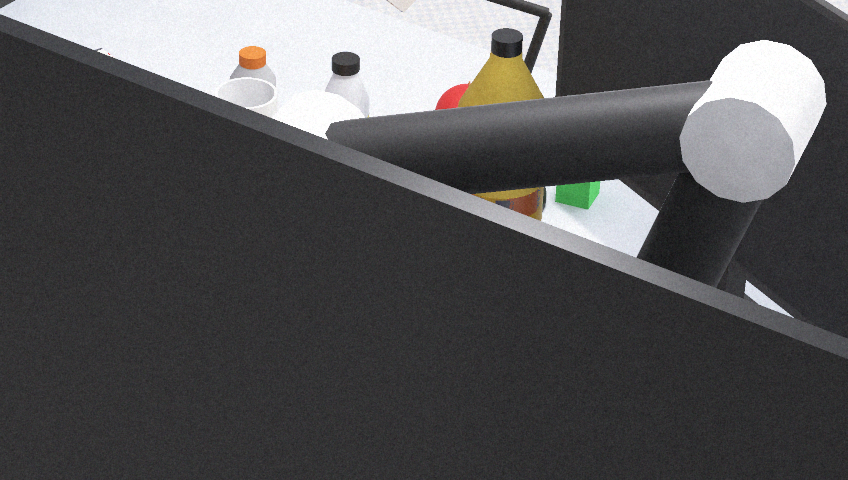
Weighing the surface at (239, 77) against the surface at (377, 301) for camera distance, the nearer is the surface at (377, 301).
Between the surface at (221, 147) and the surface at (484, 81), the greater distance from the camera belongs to the surface at (484, 81).
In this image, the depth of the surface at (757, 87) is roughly 1.81m.
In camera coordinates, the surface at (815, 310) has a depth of 2.20m.
